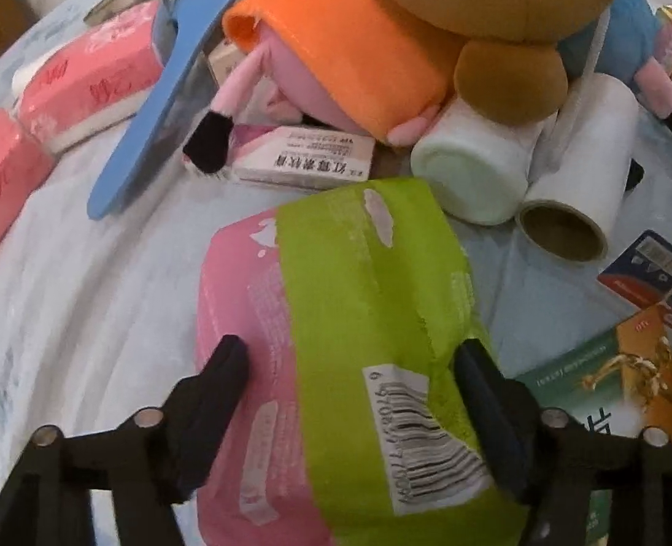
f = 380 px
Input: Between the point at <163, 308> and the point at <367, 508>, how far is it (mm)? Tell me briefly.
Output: I'd say 133mm.
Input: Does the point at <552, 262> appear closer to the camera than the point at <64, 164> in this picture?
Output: Yep
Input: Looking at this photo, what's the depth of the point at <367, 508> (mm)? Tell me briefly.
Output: Depth: 81mm.
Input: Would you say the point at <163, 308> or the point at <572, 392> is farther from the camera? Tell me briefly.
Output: It's the point at <163, 308>.
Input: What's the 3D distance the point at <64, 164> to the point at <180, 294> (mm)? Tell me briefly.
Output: It comes to 159mm.
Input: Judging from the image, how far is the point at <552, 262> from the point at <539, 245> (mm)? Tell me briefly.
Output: That's roughly 10mm.
